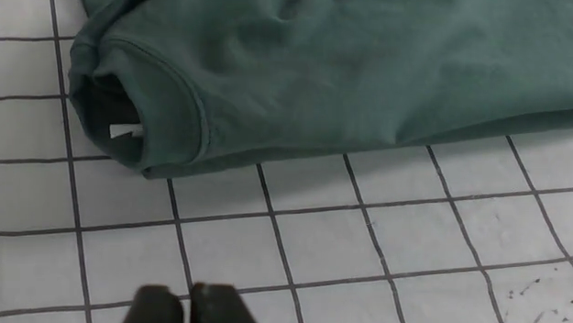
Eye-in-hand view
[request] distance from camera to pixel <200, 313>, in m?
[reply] 0.106 m
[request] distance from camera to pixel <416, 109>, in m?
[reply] 0.436 m
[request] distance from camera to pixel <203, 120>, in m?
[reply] 0.382 m
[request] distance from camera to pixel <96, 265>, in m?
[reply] 0.383 m
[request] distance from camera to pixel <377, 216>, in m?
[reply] 0.437 m
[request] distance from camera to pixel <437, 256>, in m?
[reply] 0.432 m
